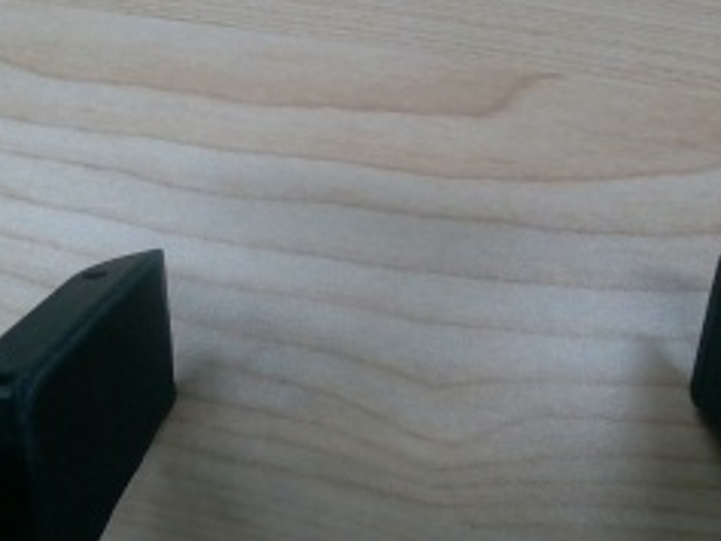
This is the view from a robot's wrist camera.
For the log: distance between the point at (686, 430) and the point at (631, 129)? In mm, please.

71

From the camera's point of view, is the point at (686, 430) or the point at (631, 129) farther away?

point at (631, 129)

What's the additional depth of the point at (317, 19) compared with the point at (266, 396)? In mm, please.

44

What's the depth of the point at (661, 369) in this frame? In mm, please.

130

